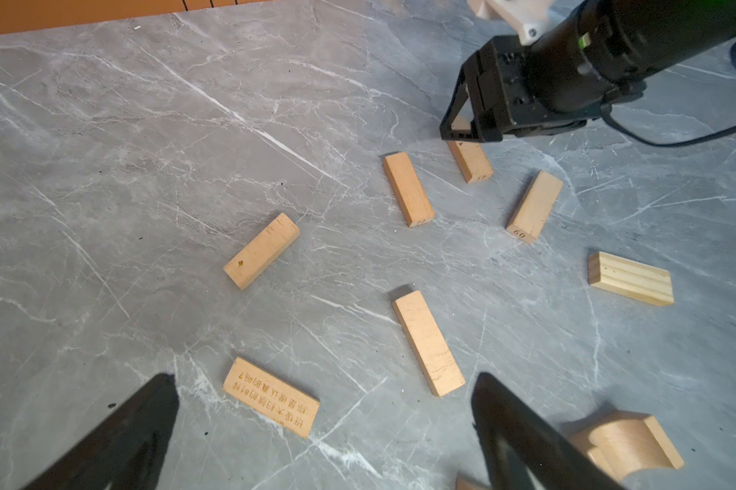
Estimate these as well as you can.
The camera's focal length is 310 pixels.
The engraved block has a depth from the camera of 23.8 cm.
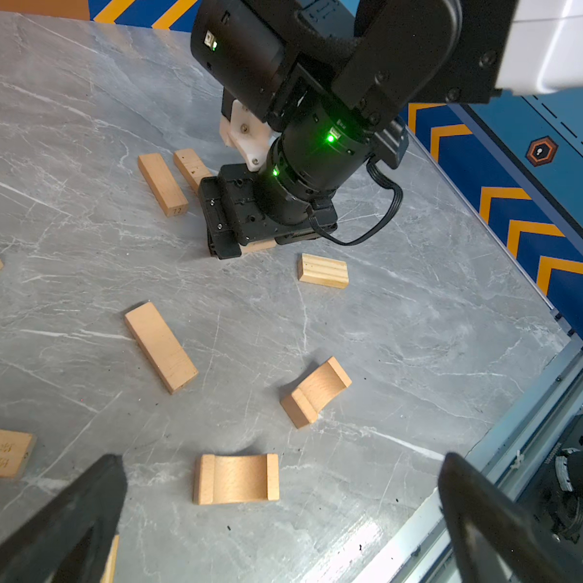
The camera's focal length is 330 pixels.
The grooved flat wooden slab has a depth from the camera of 38.4 cm.
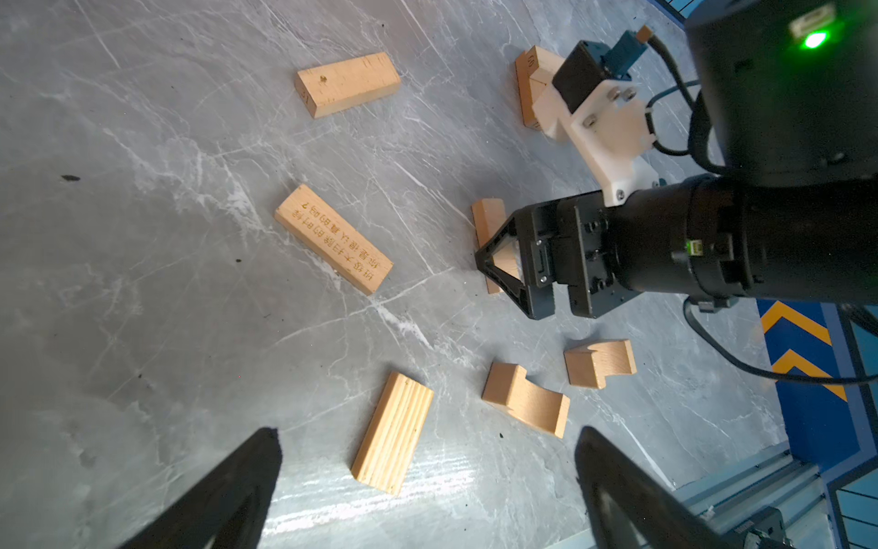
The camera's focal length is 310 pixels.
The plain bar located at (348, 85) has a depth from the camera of 22.0 cm.
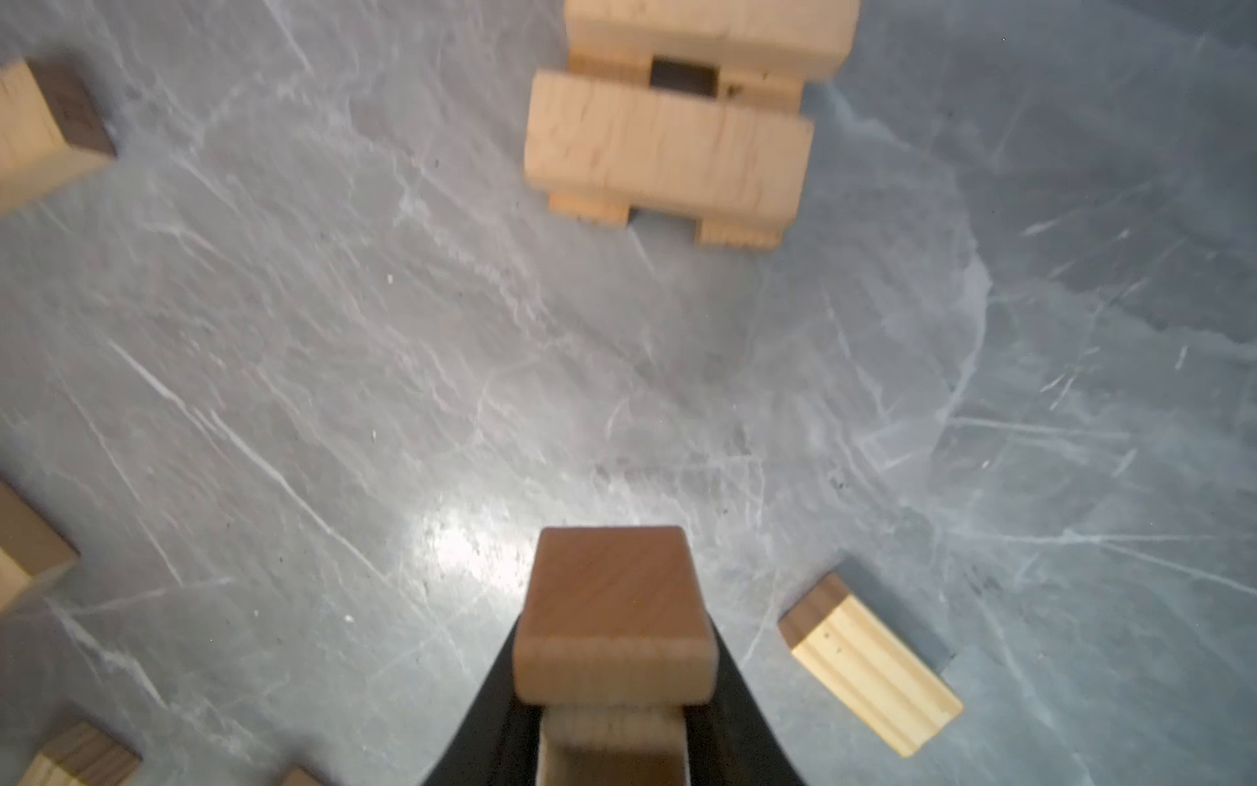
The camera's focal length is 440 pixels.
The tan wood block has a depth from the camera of 6.9 cm.
